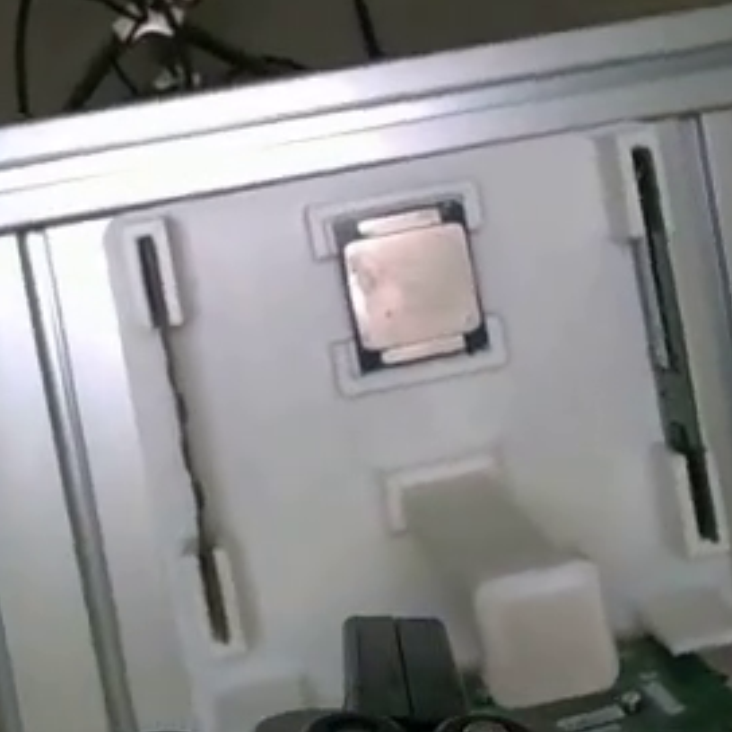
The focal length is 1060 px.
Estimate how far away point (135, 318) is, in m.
0.362
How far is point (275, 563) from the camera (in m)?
0.362
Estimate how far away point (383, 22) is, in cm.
120.5
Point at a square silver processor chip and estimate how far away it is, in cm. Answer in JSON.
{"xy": [407, 262], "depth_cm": 35.1}
